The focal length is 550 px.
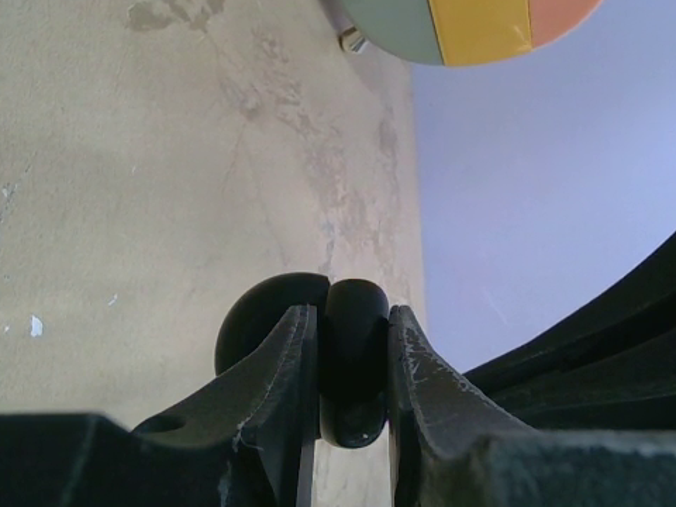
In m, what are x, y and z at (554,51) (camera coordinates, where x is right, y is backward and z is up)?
(0.309, -0.744, 0.289)

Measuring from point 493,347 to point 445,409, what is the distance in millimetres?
731

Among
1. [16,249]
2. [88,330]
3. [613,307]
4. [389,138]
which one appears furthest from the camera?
[389,138]

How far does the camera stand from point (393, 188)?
0.67 m

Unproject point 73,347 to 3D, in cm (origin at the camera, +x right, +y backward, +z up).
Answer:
(-10.1, -21.9, -3.6)

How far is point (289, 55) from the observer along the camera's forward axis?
0.41m

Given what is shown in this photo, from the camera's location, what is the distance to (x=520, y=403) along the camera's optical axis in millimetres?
152

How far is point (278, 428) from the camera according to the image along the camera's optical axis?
72 mm

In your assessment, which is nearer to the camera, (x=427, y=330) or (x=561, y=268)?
(x=561, y=268)

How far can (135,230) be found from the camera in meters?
0.25

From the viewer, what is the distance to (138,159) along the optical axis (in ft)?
0.84

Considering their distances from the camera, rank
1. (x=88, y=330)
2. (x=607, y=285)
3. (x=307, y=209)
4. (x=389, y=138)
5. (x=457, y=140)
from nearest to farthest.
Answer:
1. (x=88, y=330)
2. (x=307, y=209)
3. (x=389, y=138)
4. (x=607, y=285)
5. (x=457, y=140)

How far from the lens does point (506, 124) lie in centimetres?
76.8

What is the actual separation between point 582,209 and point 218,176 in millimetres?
580

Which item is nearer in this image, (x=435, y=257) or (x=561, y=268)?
(x=561, y=268)

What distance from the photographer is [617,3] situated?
713 mm

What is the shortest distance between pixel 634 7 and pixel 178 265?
735mm

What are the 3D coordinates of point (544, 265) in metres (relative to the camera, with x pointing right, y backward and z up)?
(0.289, -0.749, -0.017)

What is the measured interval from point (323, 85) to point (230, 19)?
0.15m

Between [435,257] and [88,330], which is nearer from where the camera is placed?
[88,330]

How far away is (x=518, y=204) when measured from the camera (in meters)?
0.76

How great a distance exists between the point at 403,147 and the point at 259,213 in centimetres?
40.9

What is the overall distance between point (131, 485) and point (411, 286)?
696 mm
